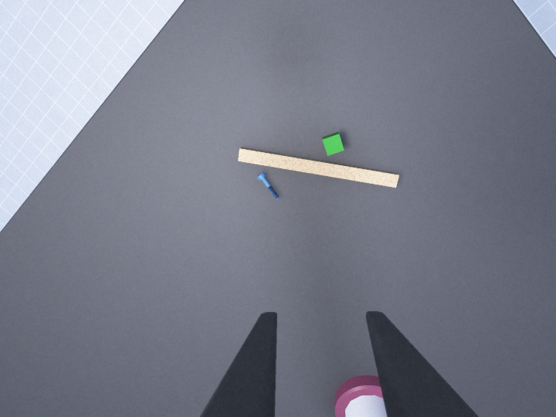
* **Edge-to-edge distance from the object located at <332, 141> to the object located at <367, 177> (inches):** 0.4
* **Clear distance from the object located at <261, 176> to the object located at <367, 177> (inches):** 0.3
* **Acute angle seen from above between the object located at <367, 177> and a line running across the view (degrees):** 8
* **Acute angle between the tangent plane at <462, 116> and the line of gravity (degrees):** 90
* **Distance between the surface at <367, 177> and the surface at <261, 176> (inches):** 4.5
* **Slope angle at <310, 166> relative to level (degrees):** 0
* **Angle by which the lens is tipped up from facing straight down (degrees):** 20
